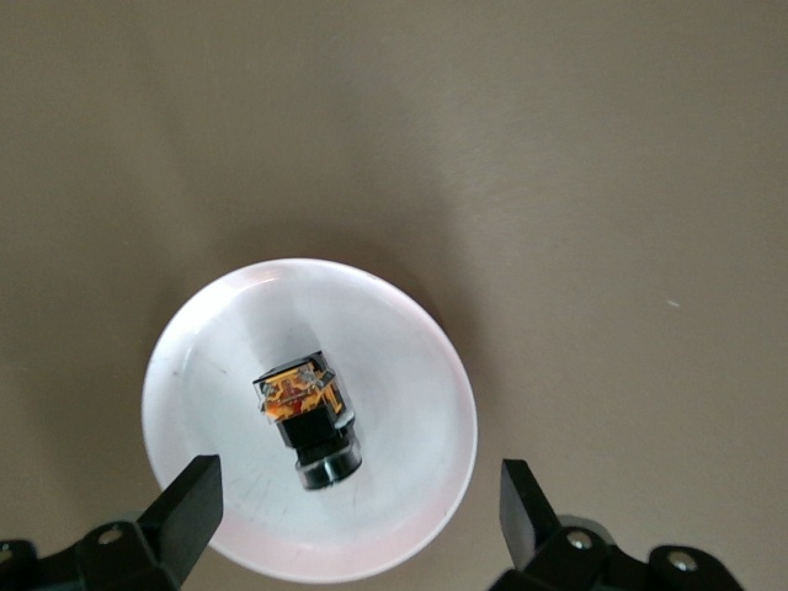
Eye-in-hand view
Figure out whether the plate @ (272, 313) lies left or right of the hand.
left

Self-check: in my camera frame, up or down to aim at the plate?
up

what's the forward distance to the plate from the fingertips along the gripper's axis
roughly 10.1 cm

